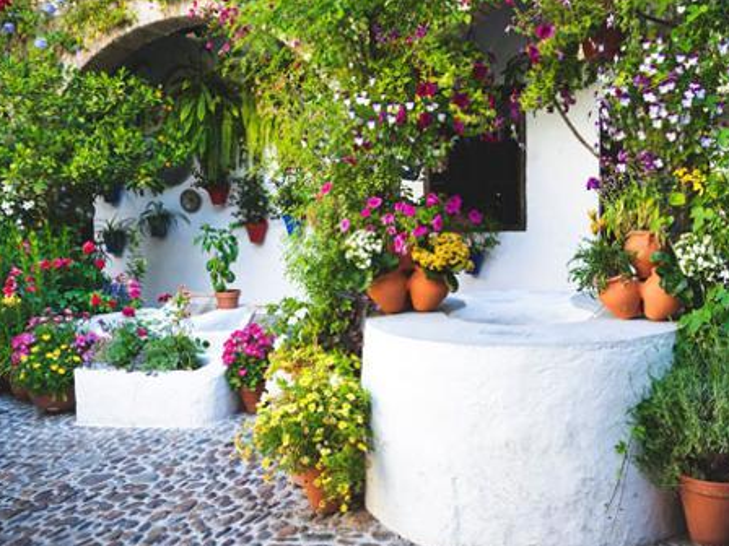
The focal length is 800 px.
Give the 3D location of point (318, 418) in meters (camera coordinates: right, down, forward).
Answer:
(-0.22, 0.70, 3.90)

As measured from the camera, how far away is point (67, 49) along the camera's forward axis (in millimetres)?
7966

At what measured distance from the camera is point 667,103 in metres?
3.69

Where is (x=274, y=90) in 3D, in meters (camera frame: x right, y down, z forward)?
(-0.55, -1.13, 4.94)

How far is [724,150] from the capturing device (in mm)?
3760

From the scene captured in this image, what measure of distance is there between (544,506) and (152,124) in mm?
6231

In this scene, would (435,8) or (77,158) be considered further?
(77,158)

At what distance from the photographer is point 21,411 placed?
6613 millimetres

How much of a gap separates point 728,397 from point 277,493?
2.42m

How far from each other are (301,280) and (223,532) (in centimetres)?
136

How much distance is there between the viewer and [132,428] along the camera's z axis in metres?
5.93

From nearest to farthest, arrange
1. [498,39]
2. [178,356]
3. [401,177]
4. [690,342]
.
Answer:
[690,342], [401,177], [178,356], [498,39]

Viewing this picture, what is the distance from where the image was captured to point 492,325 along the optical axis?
3.91 m

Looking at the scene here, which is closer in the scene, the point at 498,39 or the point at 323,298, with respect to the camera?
the point at 323,298

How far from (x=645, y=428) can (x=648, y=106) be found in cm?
156

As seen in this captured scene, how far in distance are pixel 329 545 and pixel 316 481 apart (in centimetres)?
31

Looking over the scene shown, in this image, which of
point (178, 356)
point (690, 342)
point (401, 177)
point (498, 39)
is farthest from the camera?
point (498, 39)

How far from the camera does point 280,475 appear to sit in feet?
15.6

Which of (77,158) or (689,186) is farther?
(77,158)

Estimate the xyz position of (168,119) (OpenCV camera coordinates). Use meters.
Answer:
(-1.88, -1.48, 7.82)

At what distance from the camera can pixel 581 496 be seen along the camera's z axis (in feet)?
11.3

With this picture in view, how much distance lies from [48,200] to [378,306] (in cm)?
446

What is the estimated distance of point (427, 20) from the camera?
14.0ft
